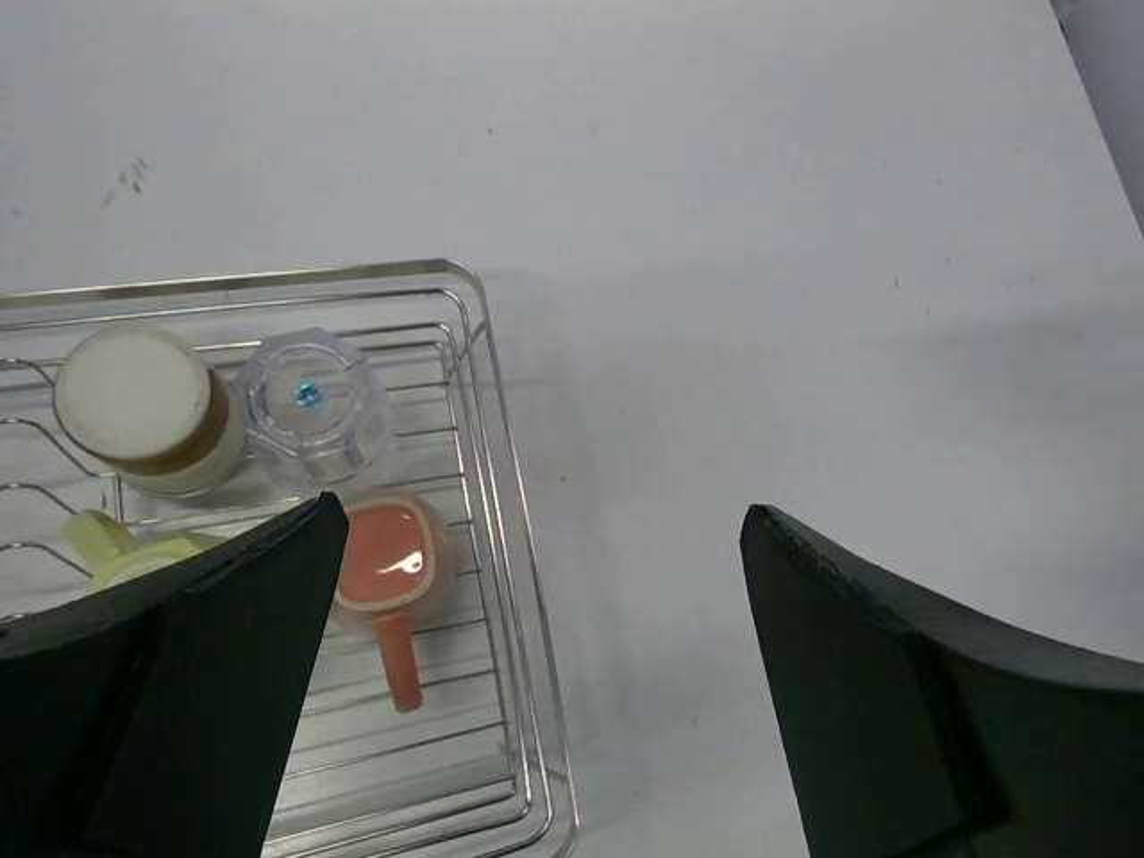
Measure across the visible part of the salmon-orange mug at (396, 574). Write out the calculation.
True span ≈ 8.6 cm
Endpoints: (384, 672), (407, 493)
Apparent span = sqrt((407 - 384)^2 + (672 - 493)^2) = 180 px
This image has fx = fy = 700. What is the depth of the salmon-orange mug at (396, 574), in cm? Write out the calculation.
Distance from the camera = focal length * true span / apparent span = 700 * 8.6 / 180 = 33.4 cm
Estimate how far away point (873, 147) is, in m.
0.61
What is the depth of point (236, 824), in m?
0.10
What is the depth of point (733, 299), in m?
0.54
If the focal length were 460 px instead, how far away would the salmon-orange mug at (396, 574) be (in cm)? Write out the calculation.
Distance from the camera = focal length * true span / apparent span = 460 * 8.6 / 180 = 22.0 cm
